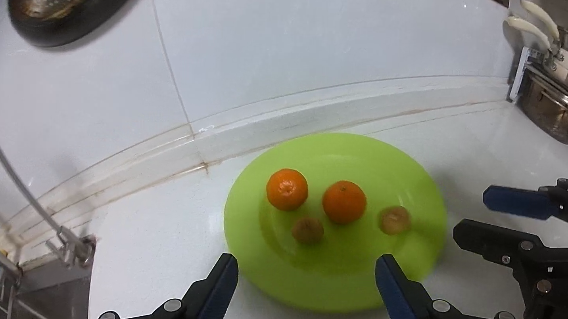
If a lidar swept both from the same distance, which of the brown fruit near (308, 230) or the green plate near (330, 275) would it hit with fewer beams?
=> The brown fruit
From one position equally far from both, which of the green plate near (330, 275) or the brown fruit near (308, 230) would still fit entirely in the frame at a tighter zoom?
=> The brown fruit
